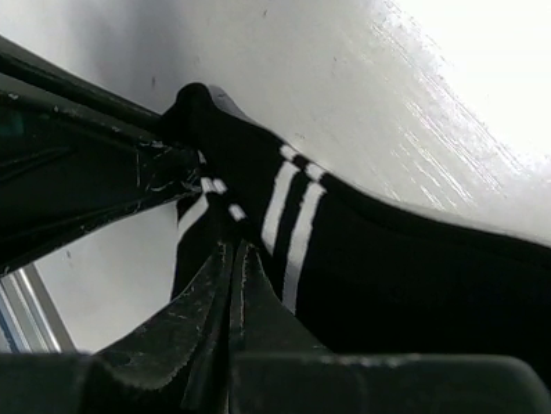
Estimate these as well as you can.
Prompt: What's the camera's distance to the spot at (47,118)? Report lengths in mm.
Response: 130 mm.

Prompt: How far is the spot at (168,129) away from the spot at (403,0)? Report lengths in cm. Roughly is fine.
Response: 8 cm.

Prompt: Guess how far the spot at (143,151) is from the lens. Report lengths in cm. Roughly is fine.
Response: 14 cm.

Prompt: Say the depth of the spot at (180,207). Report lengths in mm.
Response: 172 mm.

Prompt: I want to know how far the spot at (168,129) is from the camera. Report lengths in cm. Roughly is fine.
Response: 15 cm.

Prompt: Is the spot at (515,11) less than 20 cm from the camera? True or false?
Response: True.

